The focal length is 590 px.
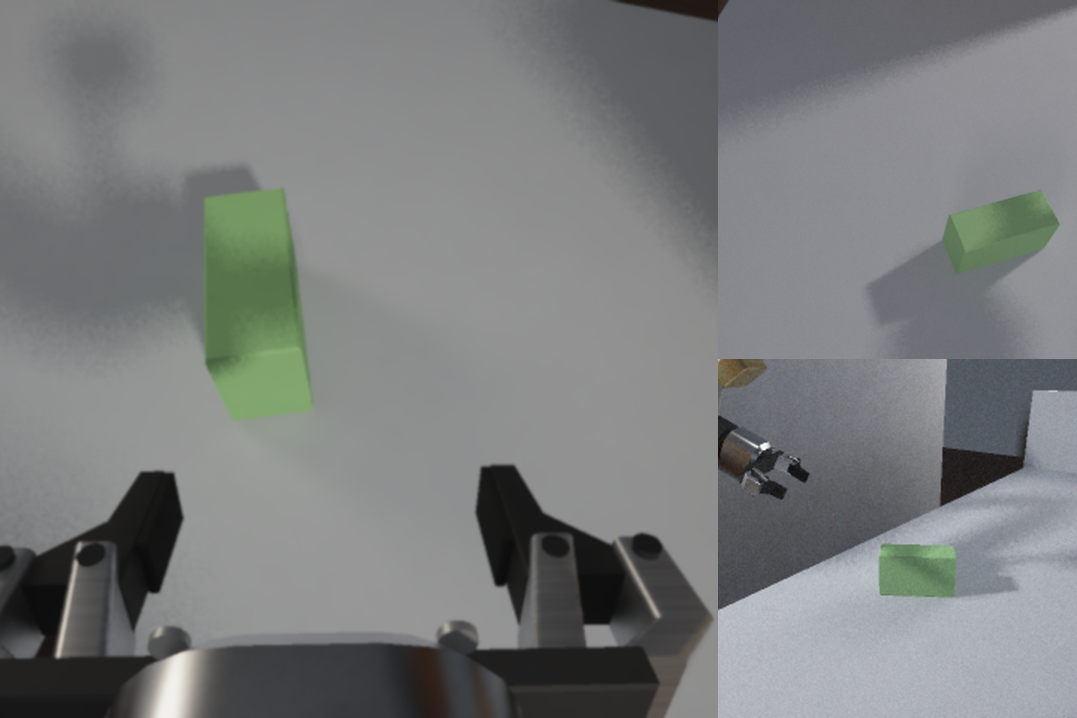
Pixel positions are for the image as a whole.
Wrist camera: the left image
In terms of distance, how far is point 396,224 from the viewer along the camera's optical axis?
0.372 m

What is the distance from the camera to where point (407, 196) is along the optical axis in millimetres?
385

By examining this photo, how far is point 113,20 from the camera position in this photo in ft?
1.666

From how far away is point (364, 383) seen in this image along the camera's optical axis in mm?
312

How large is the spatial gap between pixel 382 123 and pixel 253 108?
0.319 ft

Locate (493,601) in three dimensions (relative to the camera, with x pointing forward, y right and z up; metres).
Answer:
(0.254, 0.057, -0.104)

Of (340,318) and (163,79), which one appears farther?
(163,79)

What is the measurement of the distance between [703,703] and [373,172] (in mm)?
332

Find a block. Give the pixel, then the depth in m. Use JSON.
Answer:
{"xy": [253, 306], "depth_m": 0.266}

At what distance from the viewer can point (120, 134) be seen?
0.426m

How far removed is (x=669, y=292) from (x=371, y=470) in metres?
0.200

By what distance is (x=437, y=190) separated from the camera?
1.269 feet

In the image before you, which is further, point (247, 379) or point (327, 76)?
point (327, 76)

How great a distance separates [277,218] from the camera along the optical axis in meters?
0.295

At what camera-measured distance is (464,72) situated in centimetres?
45.3

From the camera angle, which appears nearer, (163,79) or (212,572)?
(212,572)

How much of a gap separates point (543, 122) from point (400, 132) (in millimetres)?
102

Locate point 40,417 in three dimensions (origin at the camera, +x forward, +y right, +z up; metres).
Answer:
(0.306, -0.167, -0.031)
